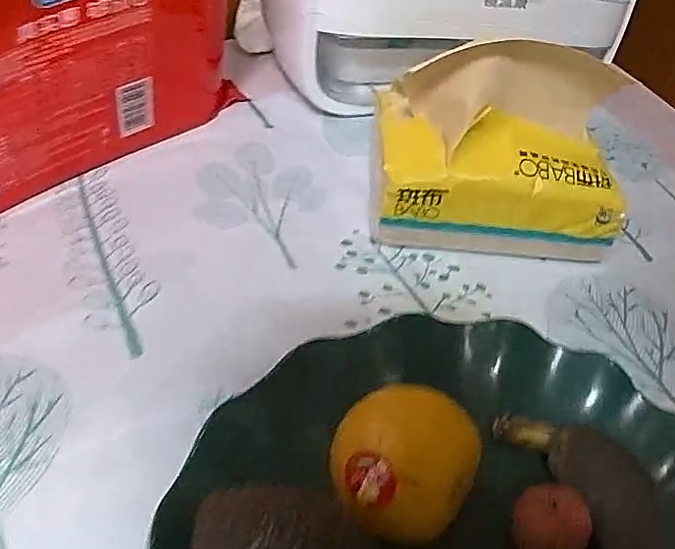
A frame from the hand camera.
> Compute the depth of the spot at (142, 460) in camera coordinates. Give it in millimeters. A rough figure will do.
Around 227 millimetres.
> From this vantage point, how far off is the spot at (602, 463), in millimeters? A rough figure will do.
Depth: 203 millimetres.
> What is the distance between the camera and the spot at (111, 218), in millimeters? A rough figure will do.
It's 328 millimetres away.
